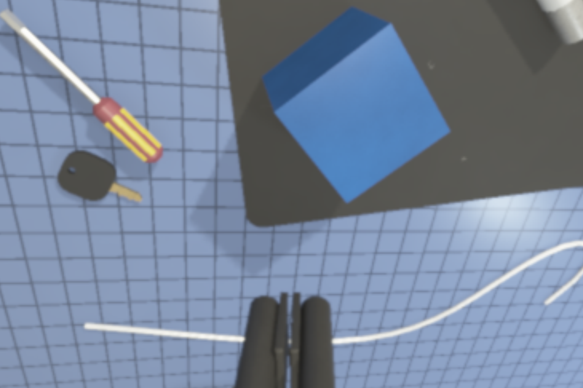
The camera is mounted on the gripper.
What's the left-right separation from the fingertips to the key, in cm? Leave out the unit. Count right as positive. -> -12.1
With depth held fixed, what translation aligns the gripper with the screwdriver at (101, 104), in cm? Leave out the unit. Count right and down as positive. -> -10.3, -1.2
How far is the block from where the fingertips are, in cm? Leave out the unit. -> 12.6
